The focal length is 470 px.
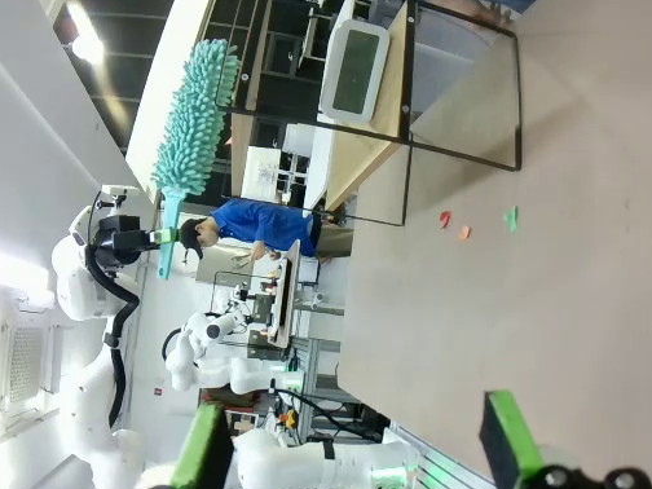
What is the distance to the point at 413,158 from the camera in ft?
3.009

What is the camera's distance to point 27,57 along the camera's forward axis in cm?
223.4

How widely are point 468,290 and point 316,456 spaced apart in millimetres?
585

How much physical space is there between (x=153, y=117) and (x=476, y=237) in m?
5.725

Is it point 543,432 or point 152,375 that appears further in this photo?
point 152,375

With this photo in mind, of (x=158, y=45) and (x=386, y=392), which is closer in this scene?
(x=386, y=392)

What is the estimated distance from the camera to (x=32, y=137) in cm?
254.3

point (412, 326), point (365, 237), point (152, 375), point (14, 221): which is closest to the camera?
point (412, 326)

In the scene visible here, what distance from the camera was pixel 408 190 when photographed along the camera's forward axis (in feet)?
3.021

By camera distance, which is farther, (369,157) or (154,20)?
(154,20)

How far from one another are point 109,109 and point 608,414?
6.192 metres

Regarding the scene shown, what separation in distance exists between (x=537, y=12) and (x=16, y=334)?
10.457 ft

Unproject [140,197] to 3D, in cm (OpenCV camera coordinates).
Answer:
(-218.3, -57.8, 519.0)

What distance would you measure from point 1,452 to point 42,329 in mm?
998

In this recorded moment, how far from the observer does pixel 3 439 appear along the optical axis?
2.244 m

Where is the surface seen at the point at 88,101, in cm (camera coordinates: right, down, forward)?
(-189.2, -117.0, 329.1)

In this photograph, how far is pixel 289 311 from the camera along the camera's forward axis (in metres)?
2.435

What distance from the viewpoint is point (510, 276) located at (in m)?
0.517

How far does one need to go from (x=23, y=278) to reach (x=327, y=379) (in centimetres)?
209.0

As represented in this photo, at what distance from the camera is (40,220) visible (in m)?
2.824

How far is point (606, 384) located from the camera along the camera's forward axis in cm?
33.4

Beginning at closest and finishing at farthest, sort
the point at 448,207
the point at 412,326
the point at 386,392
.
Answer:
the point at 448,207 < the point at 412,326 < the point at 386,392

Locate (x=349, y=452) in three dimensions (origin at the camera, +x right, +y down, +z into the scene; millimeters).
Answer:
(55, 477, 998)
